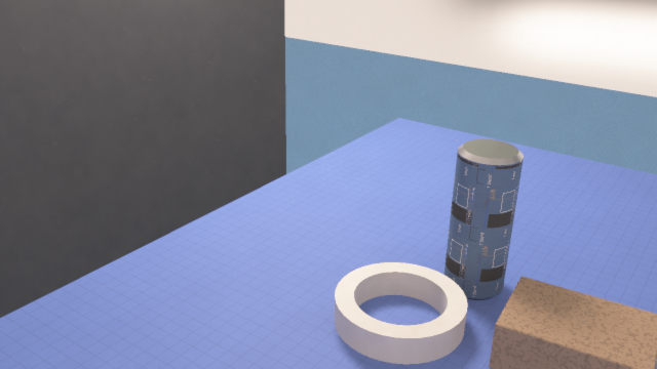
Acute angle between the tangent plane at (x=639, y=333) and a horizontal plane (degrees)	0°
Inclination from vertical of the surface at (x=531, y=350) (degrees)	0°
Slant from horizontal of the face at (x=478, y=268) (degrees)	90°
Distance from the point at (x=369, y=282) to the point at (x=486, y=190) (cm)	12.7cm
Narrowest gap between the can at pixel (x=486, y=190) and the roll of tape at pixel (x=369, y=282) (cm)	1.0cm
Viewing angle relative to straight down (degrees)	66°
